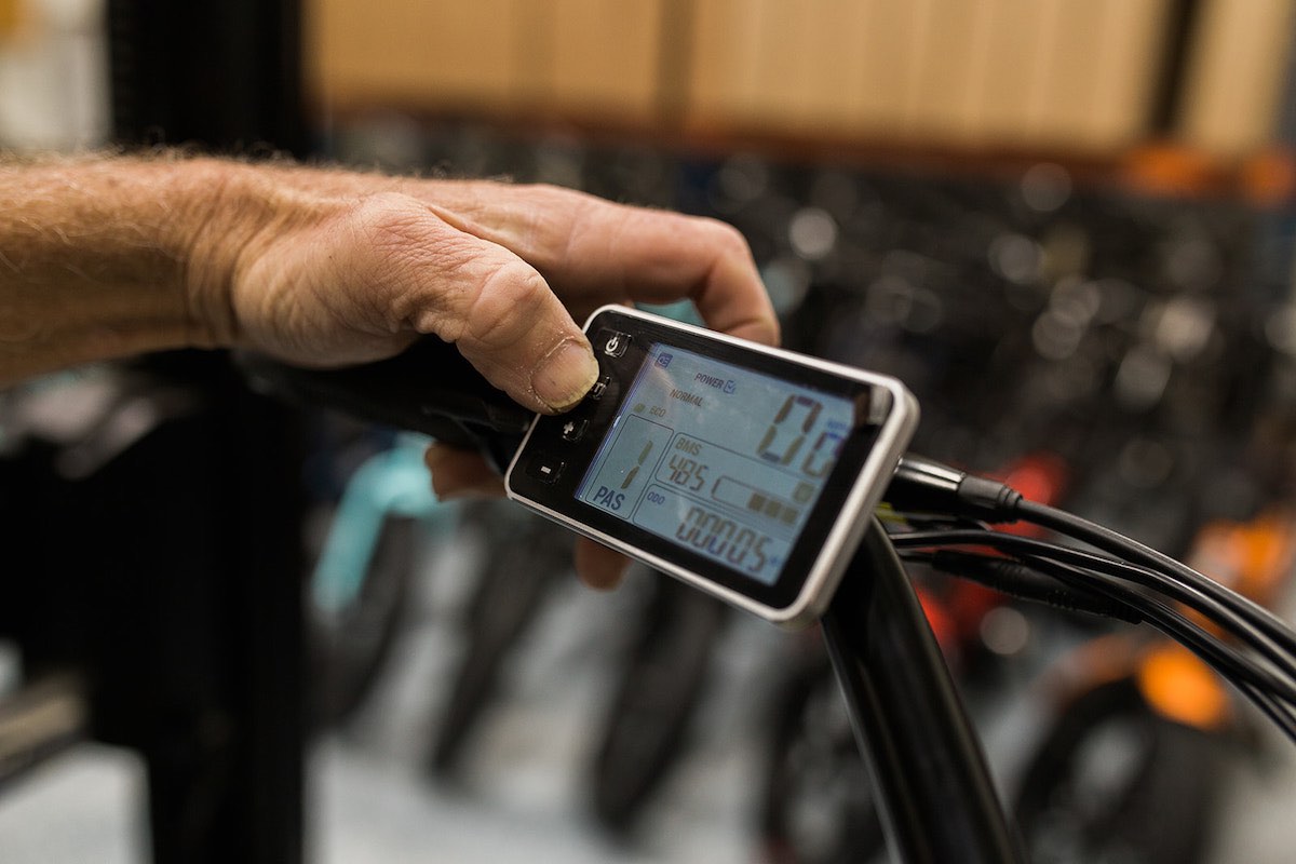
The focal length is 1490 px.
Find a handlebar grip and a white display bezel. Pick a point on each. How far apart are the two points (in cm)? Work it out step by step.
Handlebar grip: pixel (407, 396), depth ≈ 40.0 cm
White display bezel: pixel (842, 524), depth ≈ 31.8 cm
Gap across the image ≈ 11.0 cm
Depth gap = 40.0 - 31.8 = 8.2 cm
Straight-line distance = √(gap across the image² + depth gap²) = √(11.0² + 8.2²) = 13.7 cm
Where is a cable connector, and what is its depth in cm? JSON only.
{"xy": [950, 493], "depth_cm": 35.3}
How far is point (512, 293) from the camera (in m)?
0.358
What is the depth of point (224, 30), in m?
0.556
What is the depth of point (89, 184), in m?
0.418
